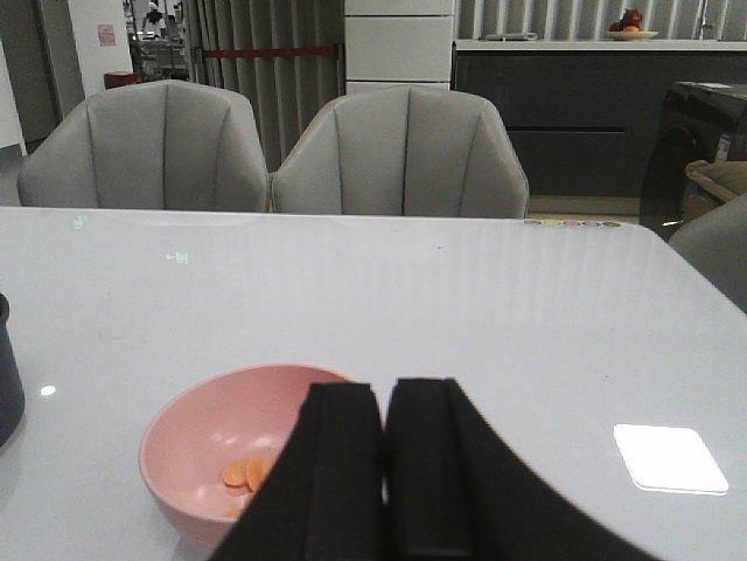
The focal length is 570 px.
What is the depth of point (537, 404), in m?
0.461
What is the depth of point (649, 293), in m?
0.654
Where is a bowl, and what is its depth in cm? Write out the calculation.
Position in the image: (239, 414)
Opposite edges: (183, 392), (264, 456)
Size in pixels = sqrt((264 - 183)^2 + (456 - 392)^2) = 103 px
Real size ≈ 7.1 cm
Distance from the camera = focal length * real size / size in pixels = 570 * 7.1 / 103 = 39.3 cm
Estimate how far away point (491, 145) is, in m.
1.163
